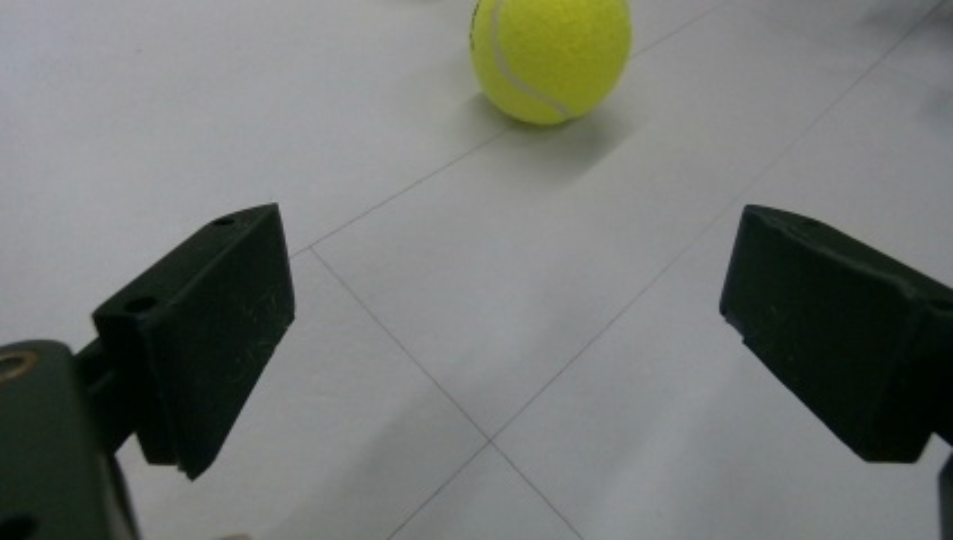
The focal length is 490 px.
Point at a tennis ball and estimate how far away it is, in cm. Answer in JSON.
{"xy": [547, 43], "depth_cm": 17.8}
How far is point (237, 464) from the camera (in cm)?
12.8
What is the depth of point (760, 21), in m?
0.296
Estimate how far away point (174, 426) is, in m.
0.065
